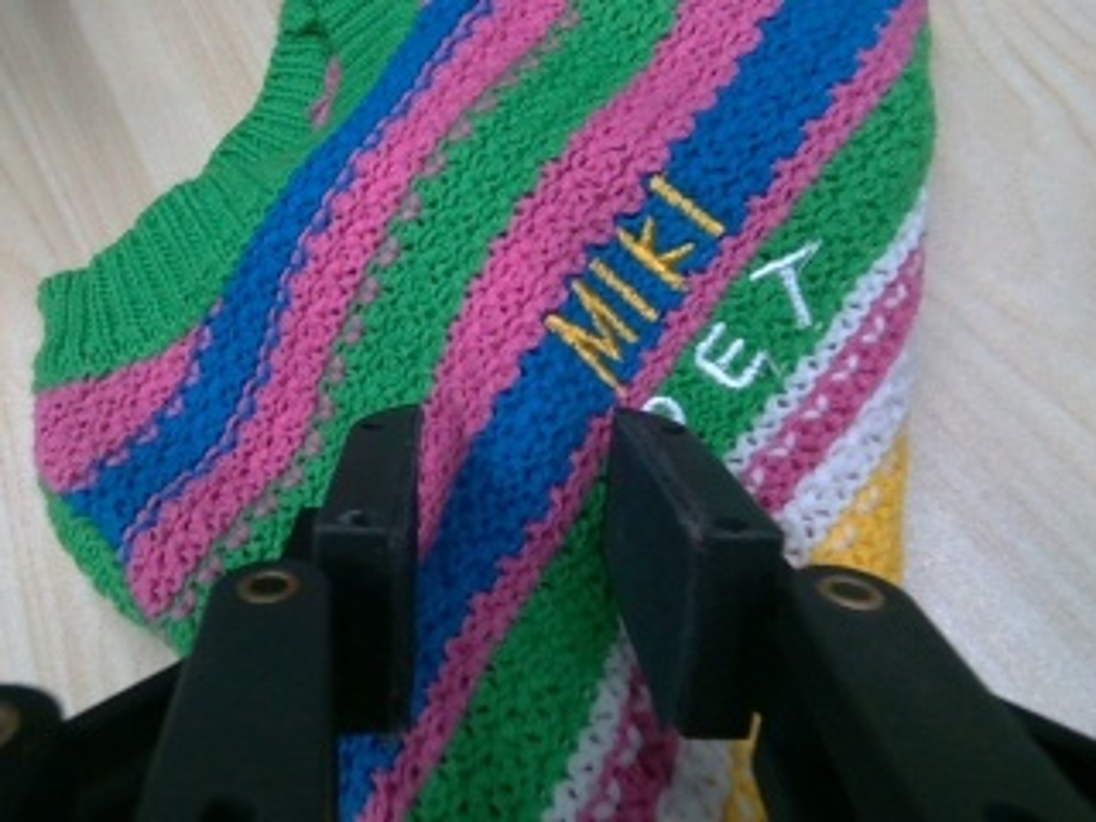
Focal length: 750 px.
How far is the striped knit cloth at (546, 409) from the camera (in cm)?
11.0
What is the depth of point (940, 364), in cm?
12.0
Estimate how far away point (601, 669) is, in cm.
8.9
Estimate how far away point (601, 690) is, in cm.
8.8
